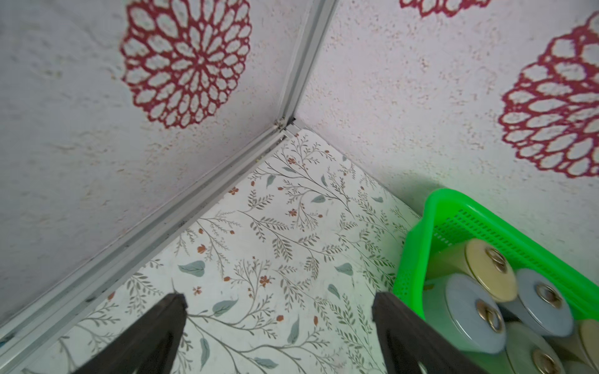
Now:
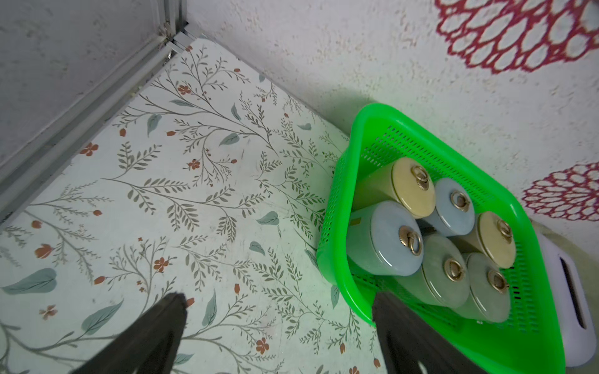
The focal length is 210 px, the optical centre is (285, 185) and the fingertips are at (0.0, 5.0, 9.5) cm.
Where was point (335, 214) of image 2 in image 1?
[411, 276]
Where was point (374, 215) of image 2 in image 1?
[448, 285]
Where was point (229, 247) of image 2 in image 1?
[312, 283]
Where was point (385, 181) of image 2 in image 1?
[458, 257]
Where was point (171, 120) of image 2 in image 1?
[281, 180]
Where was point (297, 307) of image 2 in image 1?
[367, 359]
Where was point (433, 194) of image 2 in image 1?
[513, 281]
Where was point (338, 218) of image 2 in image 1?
[413, 281]
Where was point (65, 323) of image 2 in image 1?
[204, 302]
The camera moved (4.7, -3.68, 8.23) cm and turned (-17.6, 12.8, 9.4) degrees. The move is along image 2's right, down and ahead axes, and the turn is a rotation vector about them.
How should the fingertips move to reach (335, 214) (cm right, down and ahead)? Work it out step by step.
In image 1: (411, 276)
Lens distortion: small, but non-square pixels can throw off triangulation
Estimated depth ≈ 21.8 cm
Right of the camera ≈ 5.3 cm
Down from the camera ≈ 2.9 cm
From the fingertips = (right, down, depth) − fingertips = (5.3, 2.9, 21.8) − (0.0, 5.0, 9.5) = (5.3, -2.1, 12.3) cm
Would closing now pinch that exact spot? no
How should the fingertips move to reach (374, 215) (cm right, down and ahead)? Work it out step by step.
In image 1: (448, 285)
Lens distortion: small, but non-square pixels can throw off triangulation
Estimated depth ≈ 23.1 cm
Right of the camera = (x − centre x) × depth ÷ focal length = (374 − 285) × 23.1 ÷ 210 = 9.8 cm
Down from the camera = (y − centre y) × depth ÷ focal length = (215 − 185) × 23.1 ÷ 210 = 3.3 cm
From the fingertips = (right, down, depth) − fingertips = (9.8, 3.3, 23.1) − (0.0, 5.0, 9.5) = (9.8, -1.7, 13.6) cm
Would closing now pinch that exact spot? no
